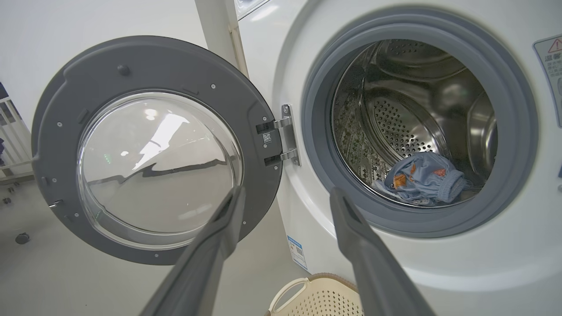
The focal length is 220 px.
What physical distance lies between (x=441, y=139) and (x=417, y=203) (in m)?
0.231

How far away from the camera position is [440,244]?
296mm

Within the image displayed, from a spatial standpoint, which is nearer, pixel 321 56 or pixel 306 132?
pixel 321 56

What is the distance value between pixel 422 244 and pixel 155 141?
449 millimetres

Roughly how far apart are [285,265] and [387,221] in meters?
0.421

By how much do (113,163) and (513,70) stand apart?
1.703 feet

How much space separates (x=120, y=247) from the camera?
39.1 cm

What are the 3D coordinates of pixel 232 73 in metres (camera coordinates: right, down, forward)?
(-0.084, -0.142, 0.363)

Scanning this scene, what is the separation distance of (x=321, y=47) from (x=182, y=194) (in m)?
0.345

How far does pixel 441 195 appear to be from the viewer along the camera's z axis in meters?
0.337

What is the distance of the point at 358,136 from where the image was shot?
0.604m

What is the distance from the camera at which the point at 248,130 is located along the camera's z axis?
0.401 meters

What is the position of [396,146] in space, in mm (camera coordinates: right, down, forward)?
(312, -30, 582)

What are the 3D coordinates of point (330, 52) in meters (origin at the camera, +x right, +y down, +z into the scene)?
(0.071, -0.153, 0.312)

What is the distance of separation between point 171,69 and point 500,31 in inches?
15.88

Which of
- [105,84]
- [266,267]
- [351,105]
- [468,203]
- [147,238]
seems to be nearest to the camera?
[468,203]

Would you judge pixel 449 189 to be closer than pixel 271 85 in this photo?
Yes

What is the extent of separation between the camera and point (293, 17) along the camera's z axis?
1.036 feet

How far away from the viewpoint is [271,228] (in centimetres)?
83.9

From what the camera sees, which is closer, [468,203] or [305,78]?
[468,203]

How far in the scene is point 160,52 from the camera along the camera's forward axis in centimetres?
32.8

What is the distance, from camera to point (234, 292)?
60.6cm

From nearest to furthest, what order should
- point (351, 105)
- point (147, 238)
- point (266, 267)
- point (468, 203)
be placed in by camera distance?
point (468, 203) → point (147, 238) → point (351, 105) → point (266, 267)
